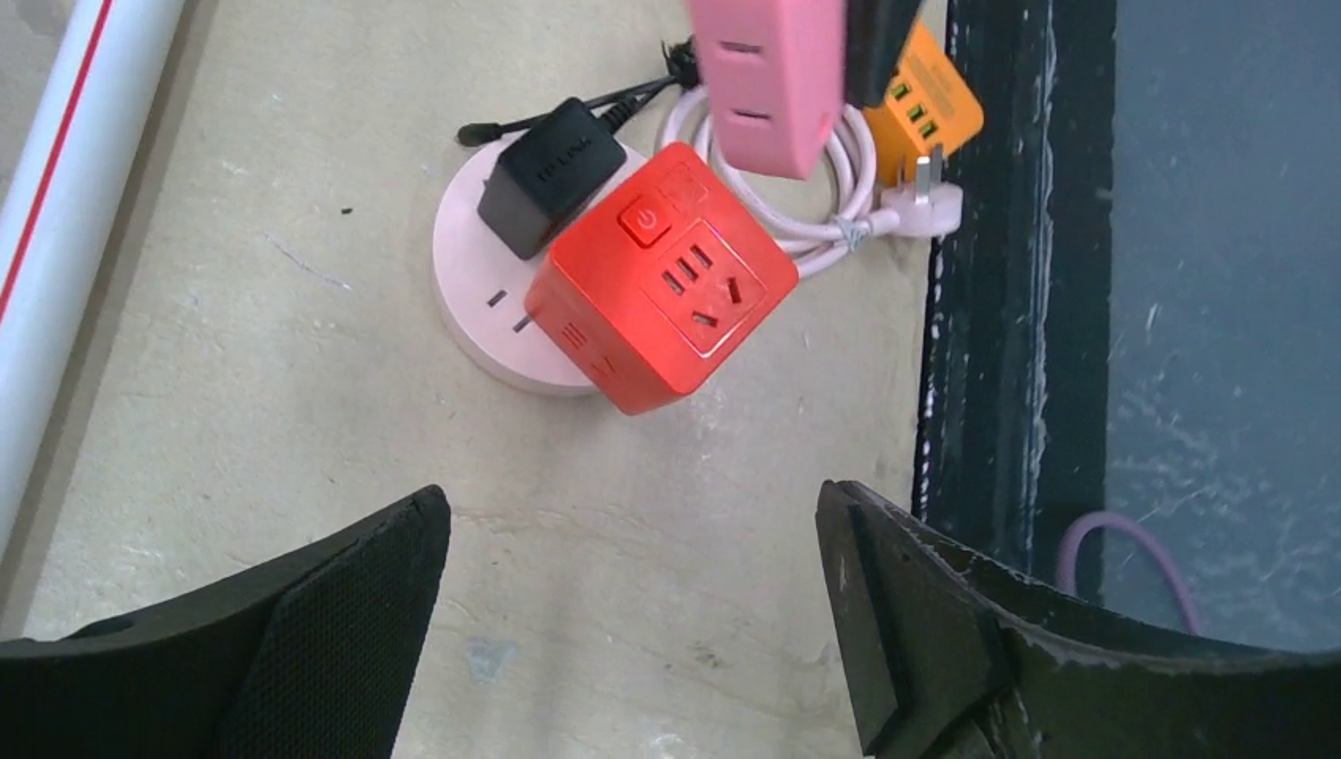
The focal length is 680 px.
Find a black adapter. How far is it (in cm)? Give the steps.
Pixel: (546, 171)
Edge pixels: (529, 129), (592, 193)
Apparent size = sqrt((592 - 529)^2 + (193 - 129)^2) = 90 px
Actual size ≈ 2.6 cm
Depth = focal length * actual size / apparent size = 680 * 2.6 / 90 = 19.6 cm
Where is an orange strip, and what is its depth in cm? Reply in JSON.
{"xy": [936, 98], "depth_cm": 31.9}
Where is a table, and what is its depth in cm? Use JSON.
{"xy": [237, 396], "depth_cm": 23.6}
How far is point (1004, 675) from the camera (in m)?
0.083
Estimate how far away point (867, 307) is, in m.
0.327
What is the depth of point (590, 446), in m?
0.274
